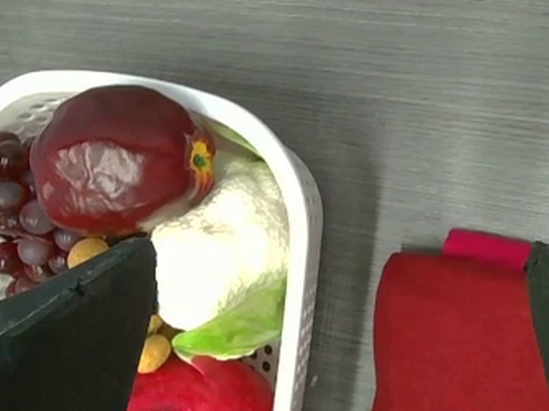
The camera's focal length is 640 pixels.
Input: Tell me if the point at (348,315) is beyond 70 centimetres from the camera.
Output: No
Input: Tell me if the point at (421,343) is beyond 20 centimetres from the camera.
Output: Yes
Input: Tell me if the point at (326,282) is beyond 20 centimetres from the camera.
Output: Yes
Input: Tell me if the point at (536,156) is beyond 20 centimetres from the camera.
Output: Yes
Input: Tell me if the point at (482,105) is beyond 15 centimetres from the camera.
Output: Yes
Input: Tell me if the point at (303,297) is beyond 80 centimetres from the camera.
Output: No
Input: From the camera's point of view, is the point at (482,408) more than 50 centimetres away?
Output: No
Input: For the log: distance between the point at (303,297) and the point at (482,105)? Round it.
Output: 15 centimetres
